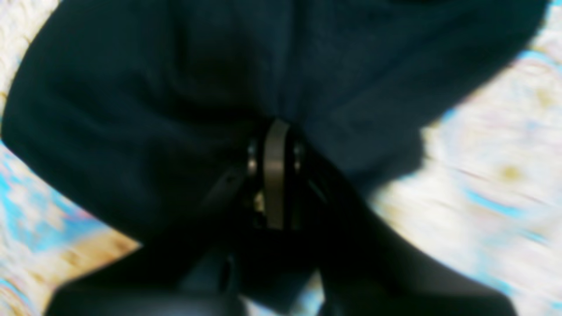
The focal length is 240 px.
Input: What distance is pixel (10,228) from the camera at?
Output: 14.1 centimetres or so.
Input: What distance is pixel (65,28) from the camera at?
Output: 12.9 centimetres or so.
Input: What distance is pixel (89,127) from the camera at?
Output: 13.0 centimetres or so.
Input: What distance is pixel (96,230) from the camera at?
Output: 13.3 centimetres or so.
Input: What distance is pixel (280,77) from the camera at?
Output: 11.8 centimetres or so.
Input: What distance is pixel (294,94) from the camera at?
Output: 11.8 centimetres or so.
